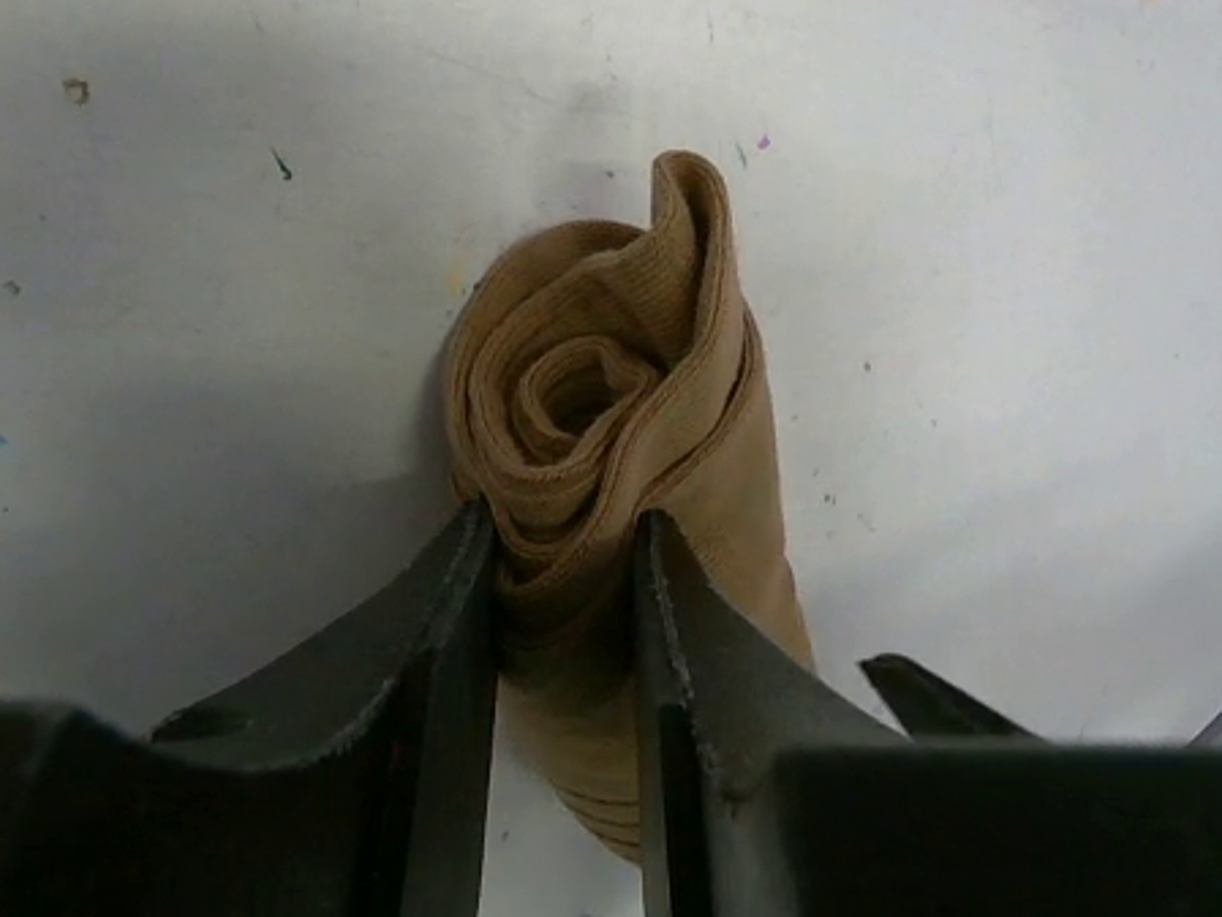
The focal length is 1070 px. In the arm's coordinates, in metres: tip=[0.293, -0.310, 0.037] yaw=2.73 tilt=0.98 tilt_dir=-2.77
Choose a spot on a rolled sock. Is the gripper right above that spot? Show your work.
Rolled sock: at (613, 395)
Spot straight below the gripper: (453, 486)
Error right in the picture ≈ 0.009 m
Error up in the picture ≈ 0.018 m
Picture right, in the arm's axes = (cos(yaw), sin(yaw)) = (cos(2.73), sin(2.73)) = (-0.916, 0.400)
Picture up, in the arm's axes = (-sin(yaw), cos(yaw)) = (-0.400, -0.916)
Move = error right × picture right + error up × picture up = 0.009 × (-0.916, 0.400) + 0.018 × (-0.400, -0.916) = (-0.015, -0.013) m
Target = tip + move = (0.293, -0.310) + (-0.015, -0.013) = (0.278, -0.323) m
Distance to move = √((-0.015)² + (-0.013)²) = 0.01985 m
Lined up (within 0.02 m)? 0.01985 < 0.02, so yes
